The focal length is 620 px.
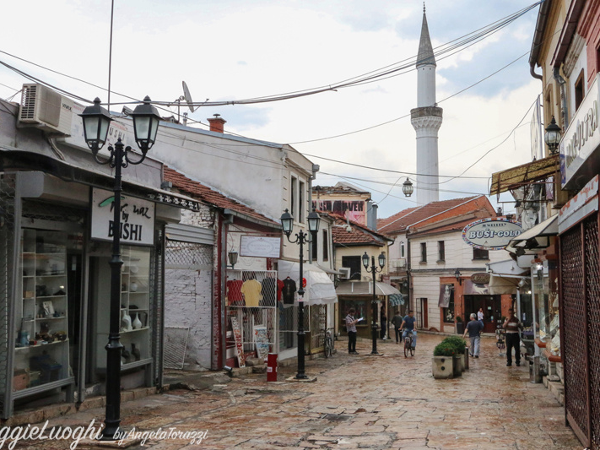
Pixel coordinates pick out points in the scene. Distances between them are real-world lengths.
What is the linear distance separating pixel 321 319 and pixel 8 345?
681 inches

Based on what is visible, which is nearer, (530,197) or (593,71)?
(593,71)

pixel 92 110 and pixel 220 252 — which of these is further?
pixel 220 252

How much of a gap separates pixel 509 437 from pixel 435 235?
121ft

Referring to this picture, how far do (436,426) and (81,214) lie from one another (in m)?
6.95

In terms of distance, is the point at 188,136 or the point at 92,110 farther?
the point at 188,136

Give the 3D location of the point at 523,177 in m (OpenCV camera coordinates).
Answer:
(4.65, -0.98, 13.06)

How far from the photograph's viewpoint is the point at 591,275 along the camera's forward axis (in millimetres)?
6735

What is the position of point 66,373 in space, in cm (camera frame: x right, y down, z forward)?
(-392, 249, 1037)

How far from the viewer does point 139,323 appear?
12870mm

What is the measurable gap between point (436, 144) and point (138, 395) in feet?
190

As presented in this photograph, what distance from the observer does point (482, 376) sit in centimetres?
1739

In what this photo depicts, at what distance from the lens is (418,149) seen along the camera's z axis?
66.9 meters

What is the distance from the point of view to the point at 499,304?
4151 centimetres

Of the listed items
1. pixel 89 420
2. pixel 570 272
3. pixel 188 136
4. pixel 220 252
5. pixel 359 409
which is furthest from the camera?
pixel 188 136

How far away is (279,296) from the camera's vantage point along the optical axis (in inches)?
780

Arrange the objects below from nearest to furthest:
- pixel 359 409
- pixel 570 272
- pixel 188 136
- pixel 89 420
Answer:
1. pixel 570 272
2. pixel 89 420
3. pixel 359 409
4. pixel 188 136

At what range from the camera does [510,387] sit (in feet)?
49.0

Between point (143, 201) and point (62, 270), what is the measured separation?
203cm

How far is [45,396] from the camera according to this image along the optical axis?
1002cm

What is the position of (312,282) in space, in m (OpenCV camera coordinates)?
(0.42, 1.91, 20.72)

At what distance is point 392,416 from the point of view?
1095 centimetres

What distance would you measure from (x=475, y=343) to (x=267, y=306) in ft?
31.3
